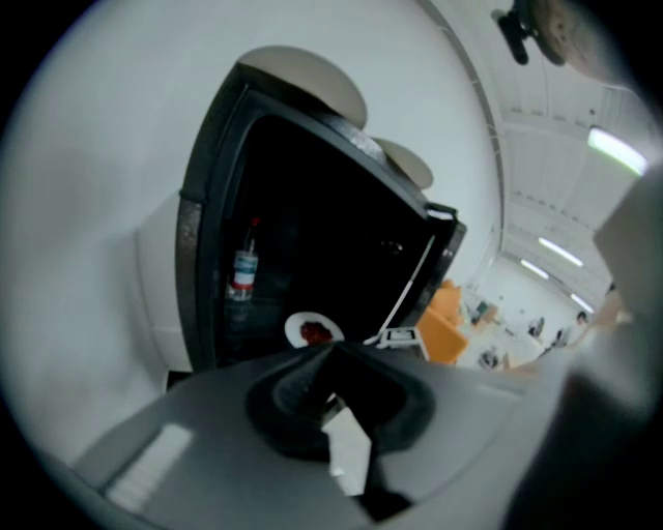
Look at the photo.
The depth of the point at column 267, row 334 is fifty-four centimetres.
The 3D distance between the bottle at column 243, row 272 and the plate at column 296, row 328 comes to nineteen centimetres.
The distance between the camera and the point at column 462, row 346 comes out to one hundred one centimetres.
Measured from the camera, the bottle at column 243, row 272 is thirty-six centimetres away.
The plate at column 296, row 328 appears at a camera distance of thirty-six centimetres.
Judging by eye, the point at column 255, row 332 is fifty centimetres from the camera.
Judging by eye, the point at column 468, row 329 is one hundred fifty-six centimetres from the camera.
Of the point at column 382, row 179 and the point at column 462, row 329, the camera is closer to the point at column 382, row 179.
